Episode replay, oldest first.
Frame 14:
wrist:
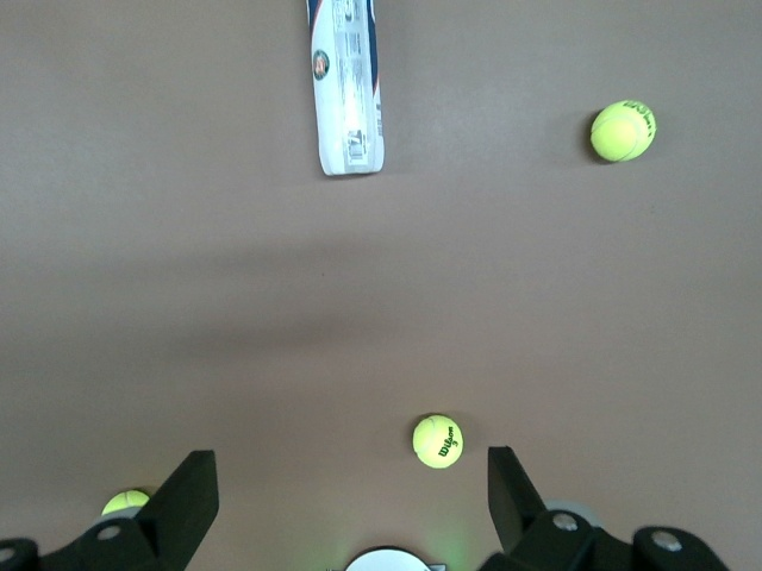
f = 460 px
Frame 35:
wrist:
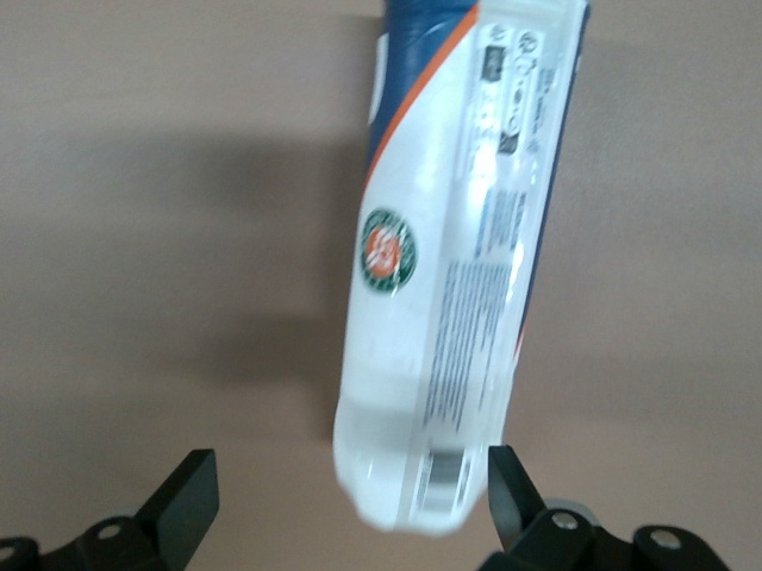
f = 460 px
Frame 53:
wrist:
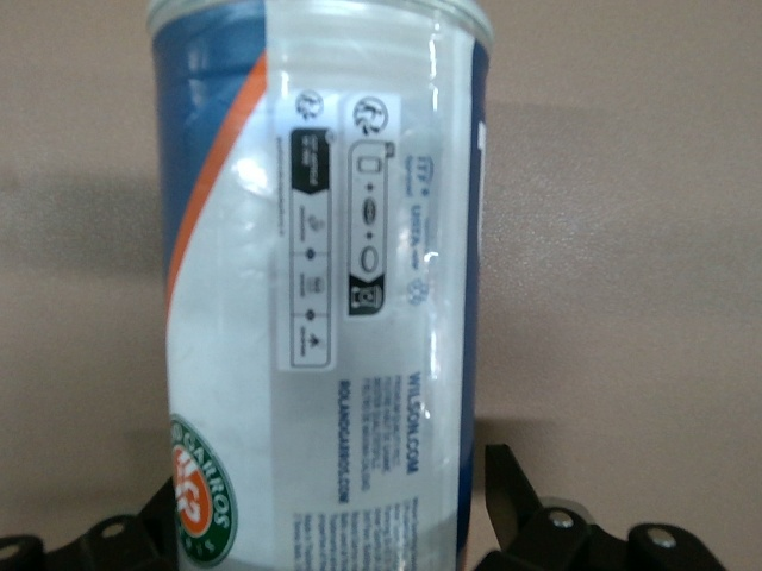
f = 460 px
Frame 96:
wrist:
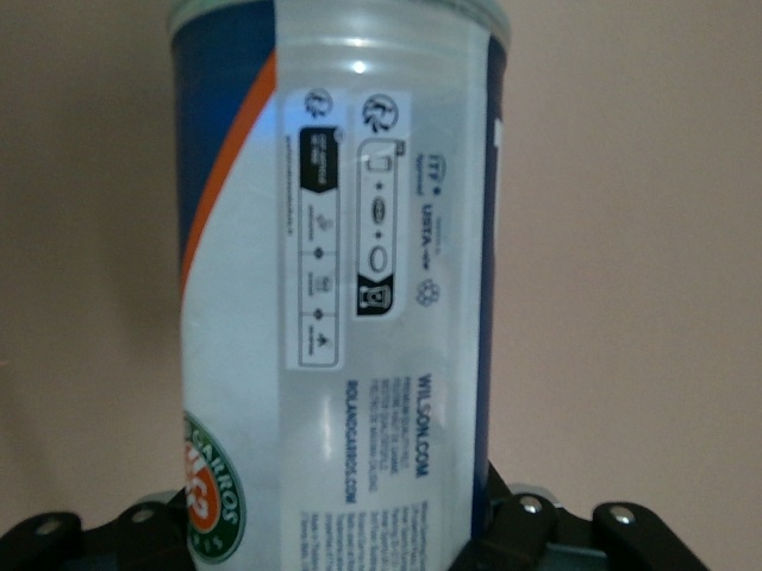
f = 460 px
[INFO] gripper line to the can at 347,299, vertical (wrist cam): 67 millimeters up
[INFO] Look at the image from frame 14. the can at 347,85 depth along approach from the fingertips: 350 millimeters
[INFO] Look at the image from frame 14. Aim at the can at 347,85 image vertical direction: up
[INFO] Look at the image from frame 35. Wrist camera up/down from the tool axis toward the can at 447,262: up
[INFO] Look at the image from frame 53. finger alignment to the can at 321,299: 1 millimeter left / 67 millimeters up
